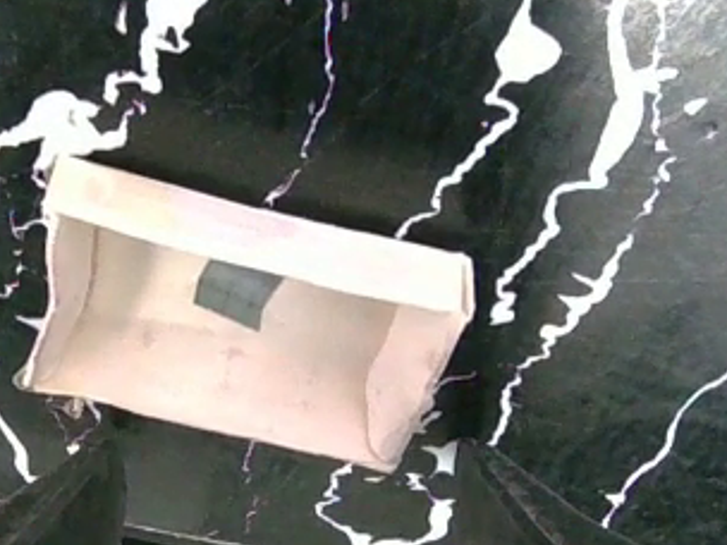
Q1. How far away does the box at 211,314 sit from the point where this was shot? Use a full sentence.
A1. Relative to the camera, the box at 211,314 sits at a depth of 13.1 cm.

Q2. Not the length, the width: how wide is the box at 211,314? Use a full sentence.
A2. A grasp on the box at 211,314 requires a jaw opening of about 3.1 cm.

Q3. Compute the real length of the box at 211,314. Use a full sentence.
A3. The span of the box at 211,314 along its longest direction is 5.2 cm.

